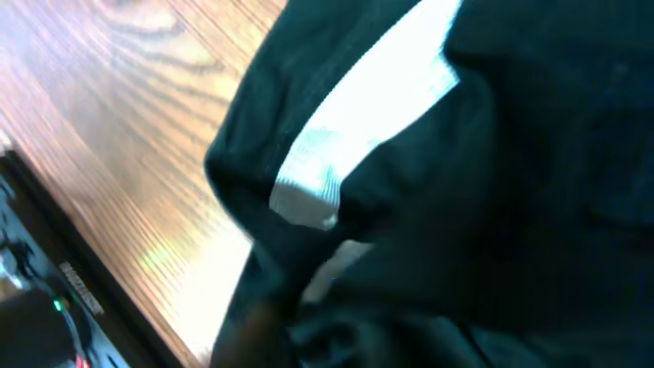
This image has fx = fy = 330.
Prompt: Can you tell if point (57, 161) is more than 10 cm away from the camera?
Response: Yes.

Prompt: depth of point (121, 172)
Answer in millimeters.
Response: About 218 mm.

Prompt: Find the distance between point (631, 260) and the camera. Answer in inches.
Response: That's 3.9 in.

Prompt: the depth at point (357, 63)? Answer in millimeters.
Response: The depth is 125 mm.

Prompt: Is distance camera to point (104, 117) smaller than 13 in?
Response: Yes.

